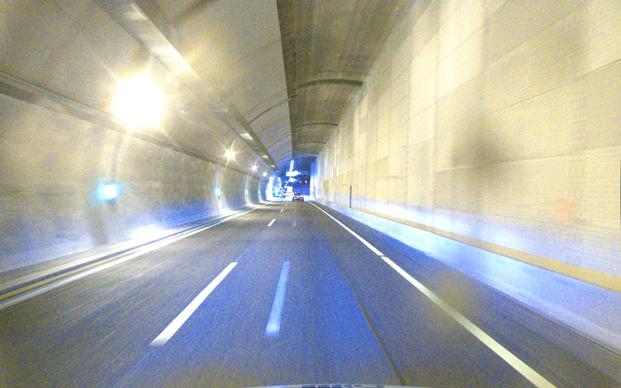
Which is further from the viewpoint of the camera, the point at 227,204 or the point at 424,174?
the point at 227,204

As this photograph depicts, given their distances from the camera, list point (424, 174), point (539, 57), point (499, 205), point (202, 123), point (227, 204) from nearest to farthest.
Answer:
point (539, 57), point (499, 205), point (424, 174), point (202, 123), point (227, 204)

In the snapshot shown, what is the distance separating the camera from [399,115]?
21.4 metres

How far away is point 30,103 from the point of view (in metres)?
10.1

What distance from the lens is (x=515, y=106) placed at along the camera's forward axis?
9772mm

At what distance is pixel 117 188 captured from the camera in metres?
15.4

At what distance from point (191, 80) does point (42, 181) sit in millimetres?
7383

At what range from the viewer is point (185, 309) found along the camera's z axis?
676 centimetres

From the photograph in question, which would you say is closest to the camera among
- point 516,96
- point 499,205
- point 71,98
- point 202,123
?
point 516,96

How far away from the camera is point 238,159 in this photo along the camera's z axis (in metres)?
41.3

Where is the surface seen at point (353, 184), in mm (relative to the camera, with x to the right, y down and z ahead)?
(2833, -443, 39235)

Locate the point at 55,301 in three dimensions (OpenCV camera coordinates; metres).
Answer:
(-3.58, 1.45, 7.19)

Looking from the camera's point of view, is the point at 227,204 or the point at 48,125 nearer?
the point at 48,125

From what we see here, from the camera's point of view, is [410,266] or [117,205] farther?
[117,205]

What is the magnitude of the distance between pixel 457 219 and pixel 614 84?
6869 mm

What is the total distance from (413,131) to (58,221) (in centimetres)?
1194

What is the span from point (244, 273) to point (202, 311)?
123 inches

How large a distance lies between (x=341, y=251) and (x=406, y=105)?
865 centimetres

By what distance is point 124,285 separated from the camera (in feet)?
27.5

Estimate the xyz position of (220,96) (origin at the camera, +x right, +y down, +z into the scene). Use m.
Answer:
(-3.87, -3.68, 21.28)

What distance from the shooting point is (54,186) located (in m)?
11.6

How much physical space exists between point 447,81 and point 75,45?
938cm

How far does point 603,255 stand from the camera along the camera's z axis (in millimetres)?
6851
